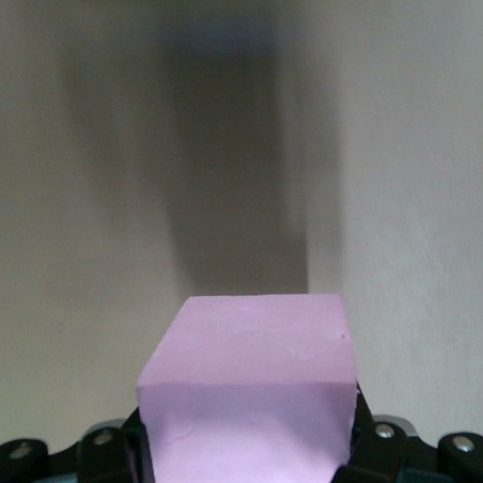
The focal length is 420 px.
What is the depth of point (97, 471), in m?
0.094
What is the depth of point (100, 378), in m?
0.256
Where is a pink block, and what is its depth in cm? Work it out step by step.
Position in the image: (248, 380)
Edges: (138, 393), (355, 393)
Apparent size = 355 - 138 = 217 px
Physical size ~ 6.0 cm
Distance = focal length * physical size / apparent size = 420 * 6.0 / 217 = 11.6 cm
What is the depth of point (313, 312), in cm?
14.7
